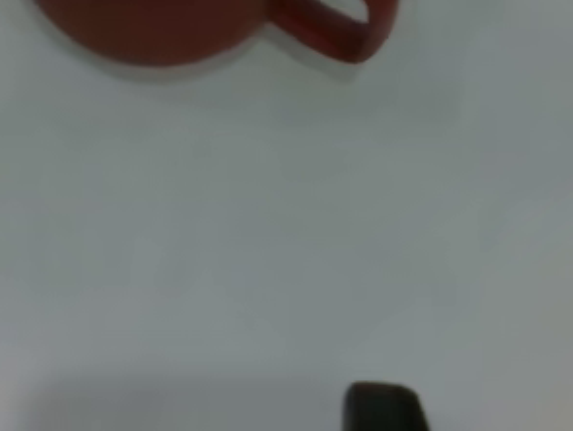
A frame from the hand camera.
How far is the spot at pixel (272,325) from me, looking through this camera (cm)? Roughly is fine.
38
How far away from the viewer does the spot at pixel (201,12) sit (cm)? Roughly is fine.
34
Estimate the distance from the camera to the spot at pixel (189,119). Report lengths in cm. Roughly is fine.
39
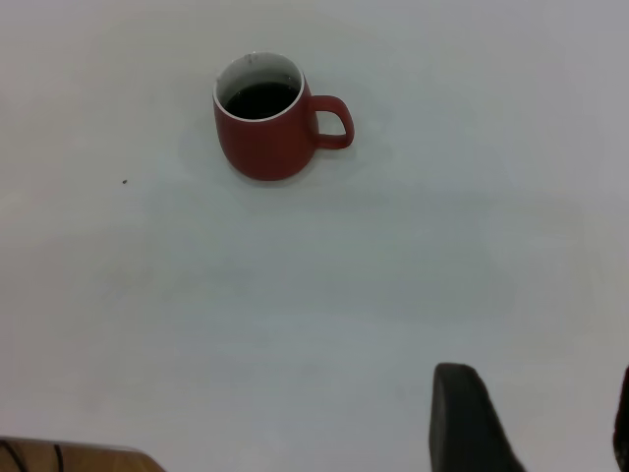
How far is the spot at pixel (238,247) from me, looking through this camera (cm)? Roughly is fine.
54
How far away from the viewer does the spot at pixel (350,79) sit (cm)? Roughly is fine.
62
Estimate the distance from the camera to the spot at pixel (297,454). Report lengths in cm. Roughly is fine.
45
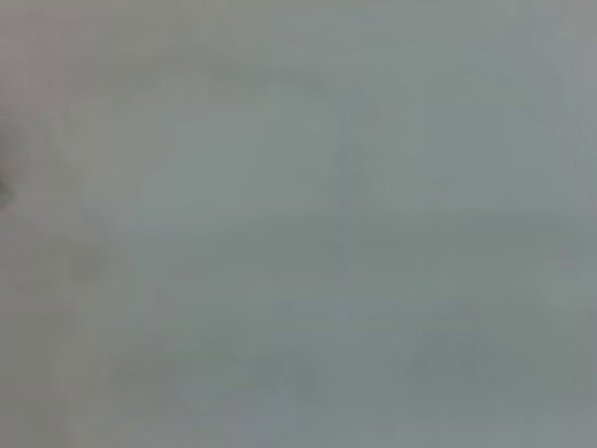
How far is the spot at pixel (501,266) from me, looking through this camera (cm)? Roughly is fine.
54
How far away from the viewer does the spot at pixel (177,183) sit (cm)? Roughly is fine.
58
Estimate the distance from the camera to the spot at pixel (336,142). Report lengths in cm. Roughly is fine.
59
